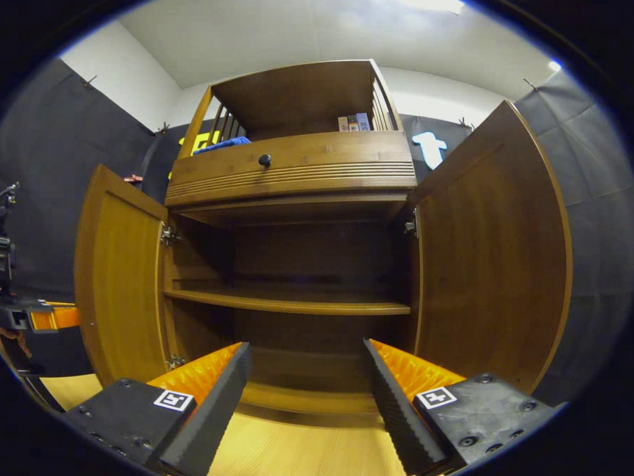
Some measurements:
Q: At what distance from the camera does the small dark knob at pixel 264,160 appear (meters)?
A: 0.421 meters, roughly.
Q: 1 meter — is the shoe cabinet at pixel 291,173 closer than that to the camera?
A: yes
